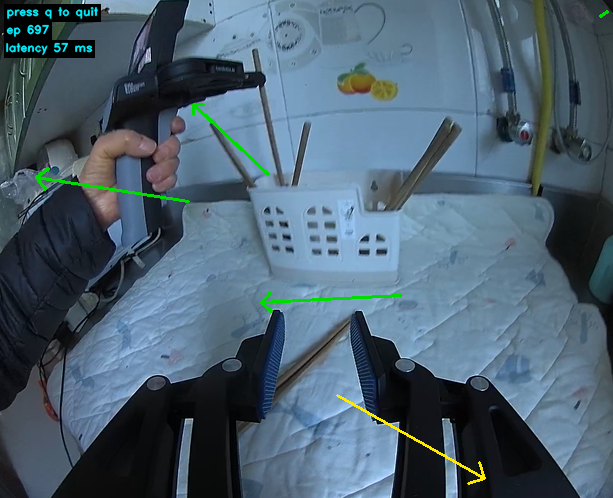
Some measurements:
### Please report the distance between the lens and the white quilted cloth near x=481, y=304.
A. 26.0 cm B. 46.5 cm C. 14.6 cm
A.

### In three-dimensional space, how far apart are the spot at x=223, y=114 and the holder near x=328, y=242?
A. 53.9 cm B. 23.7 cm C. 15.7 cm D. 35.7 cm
D.

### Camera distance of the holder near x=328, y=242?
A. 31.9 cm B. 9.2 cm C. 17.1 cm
A.

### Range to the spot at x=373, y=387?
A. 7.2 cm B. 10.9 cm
A.

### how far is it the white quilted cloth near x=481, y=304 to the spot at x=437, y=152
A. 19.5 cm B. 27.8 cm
A.

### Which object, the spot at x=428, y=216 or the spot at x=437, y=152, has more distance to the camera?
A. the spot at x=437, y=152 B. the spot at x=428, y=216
B.

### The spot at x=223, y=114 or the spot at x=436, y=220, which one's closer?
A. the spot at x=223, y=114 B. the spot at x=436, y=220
B.

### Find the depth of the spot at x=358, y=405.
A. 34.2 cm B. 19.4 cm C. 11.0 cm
B.

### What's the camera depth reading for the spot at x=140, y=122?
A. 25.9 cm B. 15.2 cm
B.

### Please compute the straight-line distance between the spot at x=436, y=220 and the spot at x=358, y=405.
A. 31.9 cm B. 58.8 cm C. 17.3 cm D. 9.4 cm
A.

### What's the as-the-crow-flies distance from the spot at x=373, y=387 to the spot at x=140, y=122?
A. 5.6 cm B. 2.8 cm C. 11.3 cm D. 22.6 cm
D.

